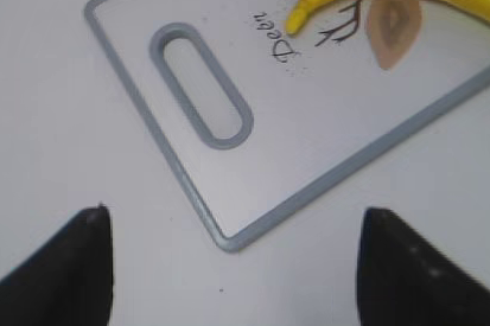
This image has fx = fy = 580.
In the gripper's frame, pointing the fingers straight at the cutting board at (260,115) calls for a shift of 1 in to the right and 3 in down.
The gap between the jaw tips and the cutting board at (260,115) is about 11 in.
